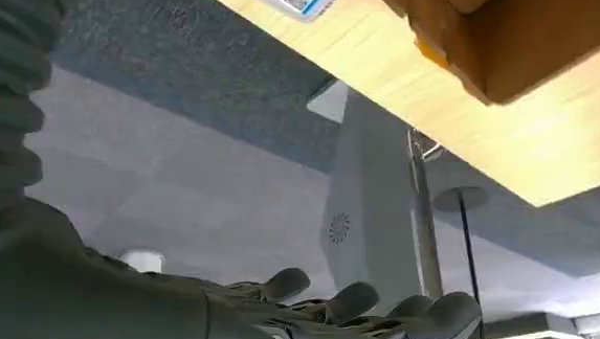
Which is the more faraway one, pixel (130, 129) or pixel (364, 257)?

pixel (130, 129)

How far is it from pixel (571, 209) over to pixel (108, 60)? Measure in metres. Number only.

2.32

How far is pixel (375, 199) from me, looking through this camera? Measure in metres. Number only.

1.25

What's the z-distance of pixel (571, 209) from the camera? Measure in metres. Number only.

2.35

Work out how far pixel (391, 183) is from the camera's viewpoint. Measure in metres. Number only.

1.31

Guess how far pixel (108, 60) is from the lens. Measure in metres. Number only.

1.43

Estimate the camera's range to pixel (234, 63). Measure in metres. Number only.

1.43

